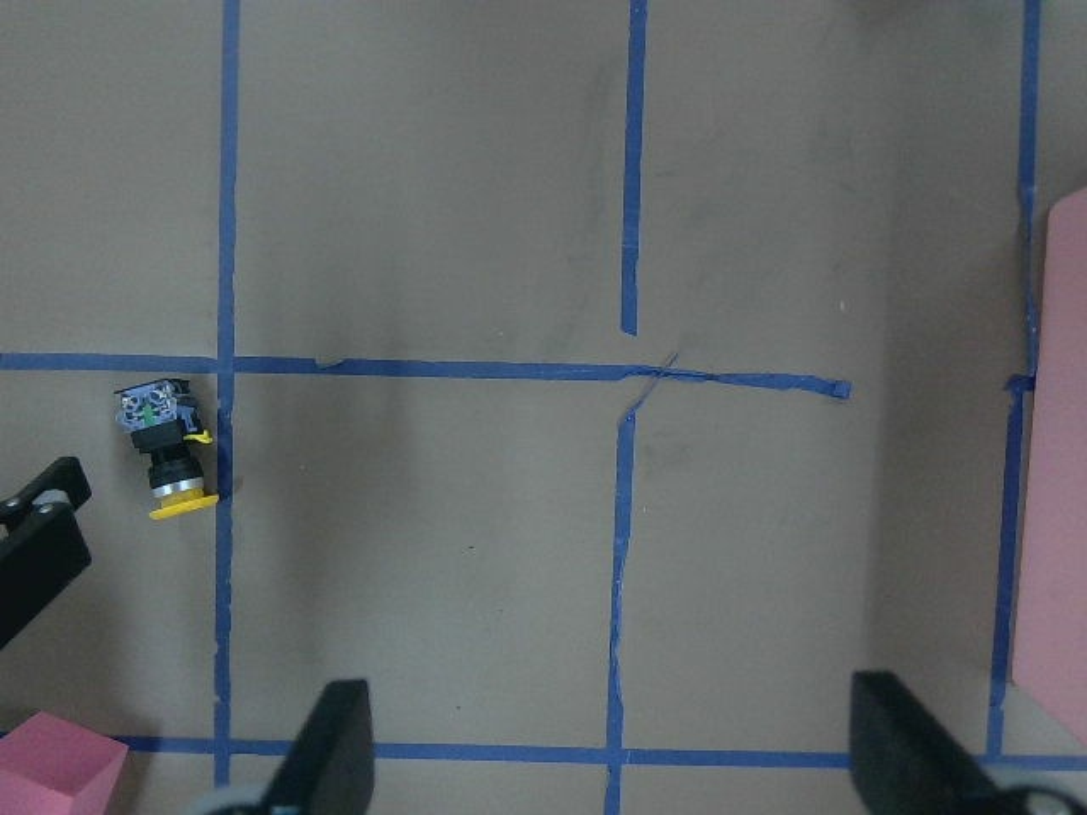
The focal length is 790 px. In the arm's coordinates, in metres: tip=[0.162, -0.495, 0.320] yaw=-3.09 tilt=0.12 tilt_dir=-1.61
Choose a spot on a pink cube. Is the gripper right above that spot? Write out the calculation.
Pink cube: at (58, 768)
Spot straight below the gripper: (567, 512)
Offset right in the image ≈ -0.294 m
Offset up in the image ≈ -0.135 m
Image right, in the arm's axes = (cos(yaw), sin(yaw)) = (cos(-3.09), sin(-3.09)) = (-0.999, -0.052)
Image up, in the arm's axes = (-sin(yaw), cos(yaw)) = (0.052, -0.999)
Move = offset right · image right + offset up · image up = -0.294 · (-0.999, -0.052) + (-0.135) · (0.052, -0.999) = (0.287, 0.150) m
Goal = tip + move = (0.162, -0.495) + (0.287, 0.150) = (0.449, -0.345) m
Length of the move = √(0.287² + 0.150²) = 0.324 m
Lined up (within 0.02 m)? 0.324 ≥ 0.02, so no
